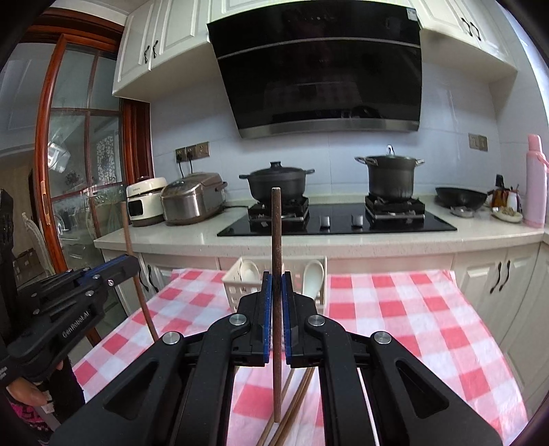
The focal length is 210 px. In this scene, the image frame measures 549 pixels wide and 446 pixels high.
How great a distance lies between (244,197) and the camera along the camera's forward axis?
119.3 cm

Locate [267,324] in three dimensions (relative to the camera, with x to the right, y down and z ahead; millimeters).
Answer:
(-3, 39, 79)

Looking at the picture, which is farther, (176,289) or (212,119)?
(212,119)

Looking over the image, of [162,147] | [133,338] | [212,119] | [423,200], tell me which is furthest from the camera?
[162,147]

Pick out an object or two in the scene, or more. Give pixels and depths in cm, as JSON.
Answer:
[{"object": "basket", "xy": [237, 281], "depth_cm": 28.9}]

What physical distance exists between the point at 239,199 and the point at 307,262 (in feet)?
3.03

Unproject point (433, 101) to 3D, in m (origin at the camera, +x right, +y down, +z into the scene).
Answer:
(0.878, -0.701, 0.774)

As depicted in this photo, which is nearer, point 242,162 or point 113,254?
point 113,254

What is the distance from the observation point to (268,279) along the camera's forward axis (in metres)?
0.11

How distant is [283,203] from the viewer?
31.22 inches

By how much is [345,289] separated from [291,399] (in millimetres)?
311

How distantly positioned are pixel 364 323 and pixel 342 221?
40.7cm

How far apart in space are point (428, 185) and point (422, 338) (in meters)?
0.97

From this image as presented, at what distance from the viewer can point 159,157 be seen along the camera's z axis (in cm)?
125.3

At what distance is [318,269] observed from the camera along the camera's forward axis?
0.34 meters

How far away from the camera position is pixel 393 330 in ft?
1.05

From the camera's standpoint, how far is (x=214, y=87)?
1031 mm

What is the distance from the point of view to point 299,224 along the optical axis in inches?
28.58
